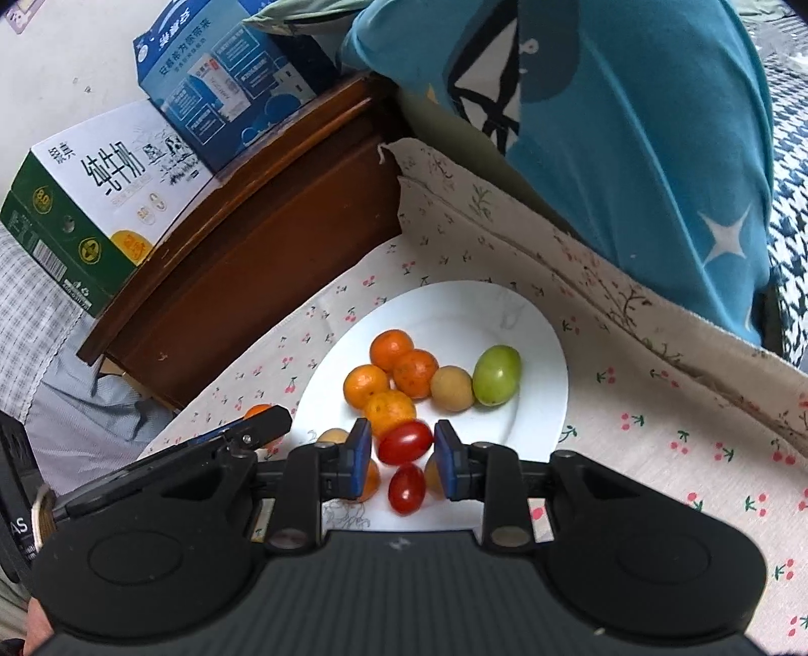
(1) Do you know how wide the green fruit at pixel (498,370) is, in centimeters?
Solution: 2.7 cm wide.
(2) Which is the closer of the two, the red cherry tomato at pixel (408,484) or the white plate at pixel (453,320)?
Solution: The red cherry tomato, it seems.
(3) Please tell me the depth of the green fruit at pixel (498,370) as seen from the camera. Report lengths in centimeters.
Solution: I'd estimate 20.7 cm.
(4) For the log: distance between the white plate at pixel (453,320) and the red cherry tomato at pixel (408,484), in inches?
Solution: The distance is about 5.1 in.
